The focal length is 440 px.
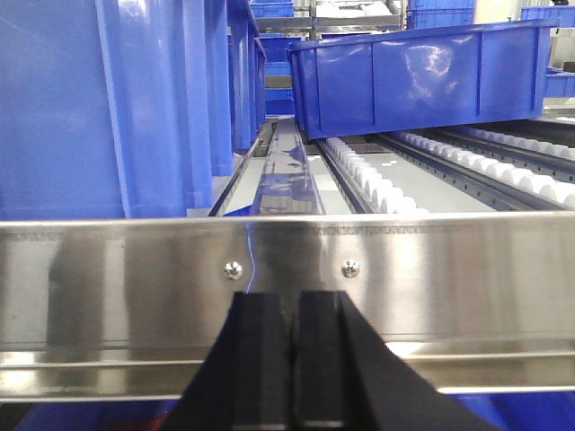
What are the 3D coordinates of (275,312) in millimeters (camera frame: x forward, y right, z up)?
(96, -3, -24)

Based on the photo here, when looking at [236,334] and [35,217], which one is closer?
[236,334]

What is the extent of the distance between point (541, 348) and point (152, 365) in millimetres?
198

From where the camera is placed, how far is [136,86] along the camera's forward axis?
23.1 cm

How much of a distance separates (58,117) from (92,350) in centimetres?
12.0

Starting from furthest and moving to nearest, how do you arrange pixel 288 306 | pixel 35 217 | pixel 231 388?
pixel 35 217 > pixel 288 306 > pixel 231 388

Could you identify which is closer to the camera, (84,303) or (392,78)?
(84,303)

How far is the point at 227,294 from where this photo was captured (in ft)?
0.72

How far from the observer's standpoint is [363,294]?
220mm

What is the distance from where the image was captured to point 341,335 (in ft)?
0.30

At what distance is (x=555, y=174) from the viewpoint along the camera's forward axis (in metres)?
0.57

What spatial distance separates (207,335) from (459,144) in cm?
72.3

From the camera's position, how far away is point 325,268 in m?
0.22

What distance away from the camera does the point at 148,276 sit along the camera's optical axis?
0.720 feet

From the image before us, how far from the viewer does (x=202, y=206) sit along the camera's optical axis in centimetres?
27.4

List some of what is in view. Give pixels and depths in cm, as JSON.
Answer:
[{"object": "blue bin", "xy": [422, 71], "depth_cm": 80.8}]

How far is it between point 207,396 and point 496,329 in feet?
0.64

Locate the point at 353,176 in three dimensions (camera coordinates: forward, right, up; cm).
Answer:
(50.5, 7.4, 2.8)
